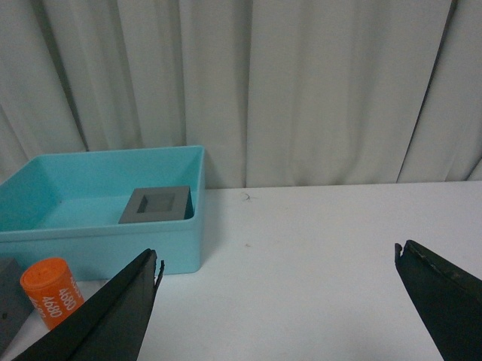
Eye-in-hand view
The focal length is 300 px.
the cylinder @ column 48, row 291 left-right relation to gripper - left
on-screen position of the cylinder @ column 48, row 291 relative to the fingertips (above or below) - below
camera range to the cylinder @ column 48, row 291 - 32 cm
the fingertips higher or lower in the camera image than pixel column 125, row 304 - higher
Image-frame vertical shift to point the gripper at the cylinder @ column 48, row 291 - down
